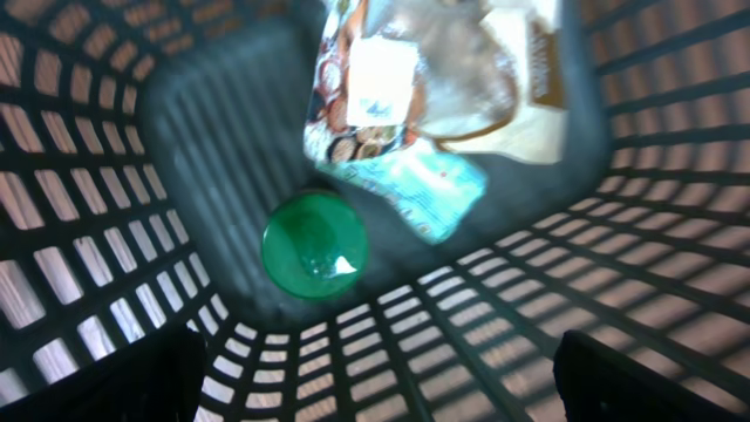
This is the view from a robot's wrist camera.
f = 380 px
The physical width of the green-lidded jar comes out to 6.2 centimeters.
